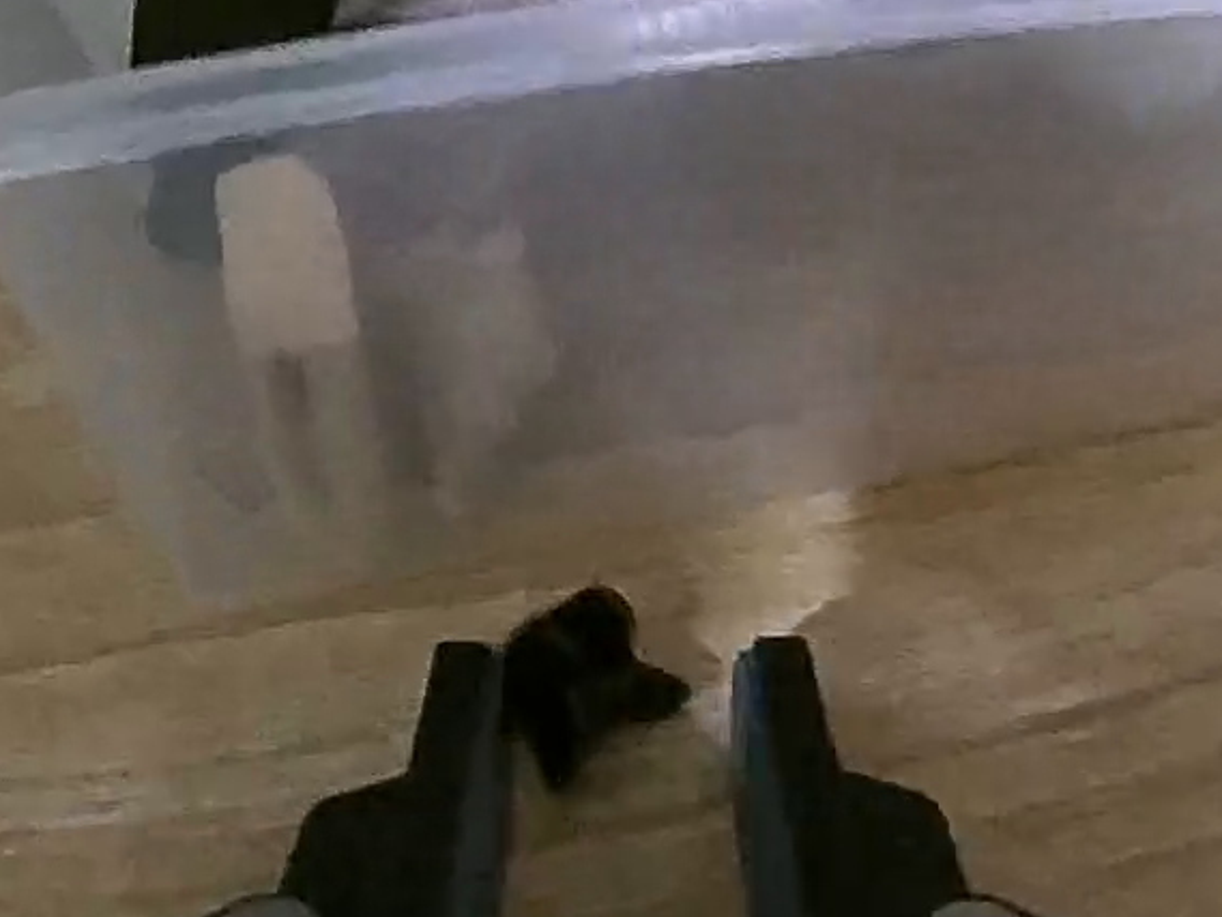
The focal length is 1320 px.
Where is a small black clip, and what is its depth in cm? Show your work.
Pixel: (595, 649)
Opposite edges: (532, 616), (616, 736)
Size in pixels = sqrt((616 - 532)^2 + (736 - 616)^2) = 146 px
Real size ≈ 1.5 cm
Distance = focal length * real size / size in pixels = 1320 * 1.5 / 146 = 13.6 cm
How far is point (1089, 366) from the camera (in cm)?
14.2
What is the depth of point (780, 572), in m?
0.14
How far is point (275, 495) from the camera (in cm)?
12.0
